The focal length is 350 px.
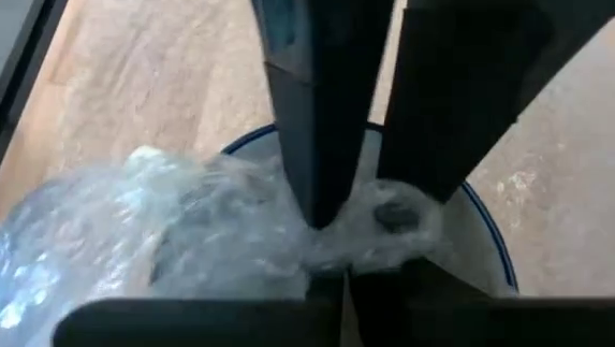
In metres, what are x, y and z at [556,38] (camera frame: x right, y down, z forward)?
(0.048, -0.026, 0.065)

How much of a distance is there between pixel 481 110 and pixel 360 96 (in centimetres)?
2.7

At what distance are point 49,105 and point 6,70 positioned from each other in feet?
0.114

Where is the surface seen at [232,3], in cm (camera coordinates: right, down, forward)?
(-4.8, -10.8, 22.3)

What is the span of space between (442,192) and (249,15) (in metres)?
0.185

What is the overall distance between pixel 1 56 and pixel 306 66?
232mm

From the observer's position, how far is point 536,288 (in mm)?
179

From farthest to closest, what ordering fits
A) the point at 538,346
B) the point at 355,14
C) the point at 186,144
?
1. the point at 186,144
2. the point at 355,14
3. the point at 538,346

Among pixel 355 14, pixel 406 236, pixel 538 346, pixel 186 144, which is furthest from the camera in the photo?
pixel 186 144

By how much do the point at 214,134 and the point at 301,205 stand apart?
0.414 ft

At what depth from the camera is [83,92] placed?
0.657ft

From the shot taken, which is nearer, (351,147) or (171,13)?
(351,147)

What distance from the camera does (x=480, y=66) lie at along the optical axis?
0.068 meters

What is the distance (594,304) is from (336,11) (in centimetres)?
5.2

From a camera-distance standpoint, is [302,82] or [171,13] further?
[171,13]

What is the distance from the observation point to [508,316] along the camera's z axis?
34 mm

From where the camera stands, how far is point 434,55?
66mm

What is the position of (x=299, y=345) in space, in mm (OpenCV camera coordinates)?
(-1, 17, 35)

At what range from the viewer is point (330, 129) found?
0.070 metres

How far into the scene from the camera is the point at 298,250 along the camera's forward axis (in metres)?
0.080

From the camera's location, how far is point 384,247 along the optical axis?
78 millimetres

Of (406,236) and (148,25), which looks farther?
(148,25)

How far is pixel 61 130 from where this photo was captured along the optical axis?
193mm
